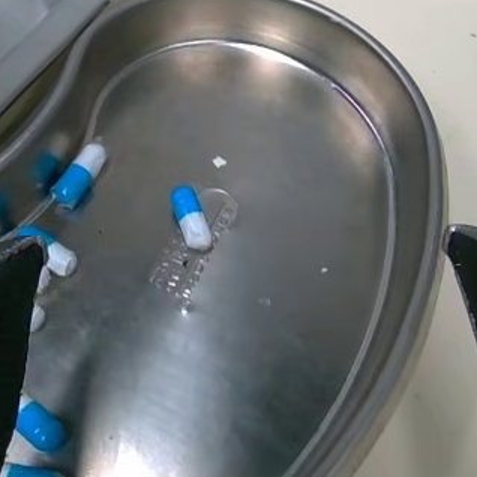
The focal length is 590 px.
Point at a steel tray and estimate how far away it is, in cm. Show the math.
Position in the image: (231, 375)
Edge pixels: (6, 150), (356, 465)
Apparent size = √((356 − 6)² + (465 − 150)²) = 471 px
Physical size ≈ 11.6 cm
Distance = focal length × physical size / apparent size = 590 × 11.6 / 471 = 14.5 cm
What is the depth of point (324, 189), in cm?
17.4
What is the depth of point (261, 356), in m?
0.147
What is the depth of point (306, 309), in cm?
15.3
